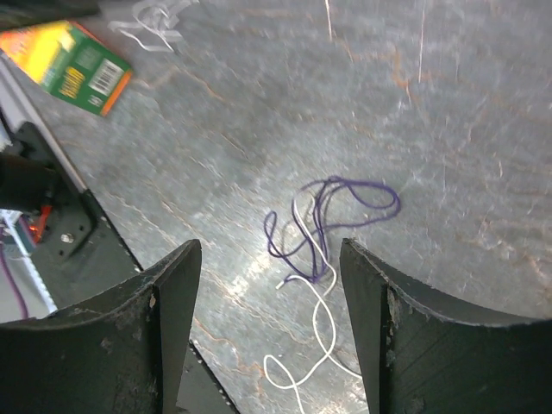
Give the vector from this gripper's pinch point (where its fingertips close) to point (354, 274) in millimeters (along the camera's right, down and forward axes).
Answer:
(32, 7, -25)

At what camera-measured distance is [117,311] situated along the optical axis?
7.6 cm

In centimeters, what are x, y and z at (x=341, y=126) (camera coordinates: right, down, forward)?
(5.8, -7.0, 29.0)

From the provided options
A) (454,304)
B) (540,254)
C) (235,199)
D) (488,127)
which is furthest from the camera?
(235,199)

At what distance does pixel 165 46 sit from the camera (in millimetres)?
376

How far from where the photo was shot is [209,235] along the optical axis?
325mm

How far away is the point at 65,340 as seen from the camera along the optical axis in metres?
0.052

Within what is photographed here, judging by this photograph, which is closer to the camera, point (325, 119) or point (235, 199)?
point (325, 119)

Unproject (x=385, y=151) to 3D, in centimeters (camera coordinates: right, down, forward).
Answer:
(9.0, -4.6, 27.4)

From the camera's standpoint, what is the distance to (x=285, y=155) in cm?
30.6

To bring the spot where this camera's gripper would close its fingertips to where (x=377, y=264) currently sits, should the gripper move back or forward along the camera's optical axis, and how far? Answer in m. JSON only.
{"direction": "back", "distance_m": 0.037}

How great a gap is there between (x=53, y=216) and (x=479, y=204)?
17.20 inches

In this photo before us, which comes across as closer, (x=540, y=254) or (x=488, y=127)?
(x=540, y=254)

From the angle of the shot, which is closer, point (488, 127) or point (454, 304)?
point (454, 304)

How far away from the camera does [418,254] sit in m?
0.255

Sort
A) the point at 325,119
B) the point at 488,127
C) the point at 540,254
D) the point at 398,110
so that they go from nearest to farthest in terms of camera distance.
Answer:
1. the point at 540,254
2. the point at 488,127
3. the point at 398,110
4. the point at 325,119

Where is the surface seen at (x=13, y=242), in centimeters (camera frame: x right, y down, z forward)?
(-33.5, 4.5, 42.8)

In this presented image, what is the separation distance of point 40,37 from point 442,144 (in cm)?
40.8

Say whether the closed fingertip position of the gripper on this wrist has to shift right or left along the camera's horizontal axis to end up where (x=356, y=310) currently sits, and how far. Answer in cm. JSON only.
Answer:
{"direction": "right", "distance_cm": 3.2}

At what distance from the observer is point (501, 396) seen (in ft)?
0.168

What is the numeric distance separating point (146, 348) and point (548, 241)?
0.261 metres

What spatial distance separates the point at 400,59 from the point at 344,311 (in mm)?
212

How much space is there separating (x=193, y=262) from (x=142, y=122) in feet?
0.949

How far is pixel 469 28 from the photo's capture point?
261 mm

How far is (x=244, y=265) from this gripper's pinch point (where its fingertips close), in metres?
0.163

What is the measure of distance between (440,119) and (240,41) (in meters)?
0.207

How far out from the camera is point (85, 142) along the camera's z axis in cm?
40.4
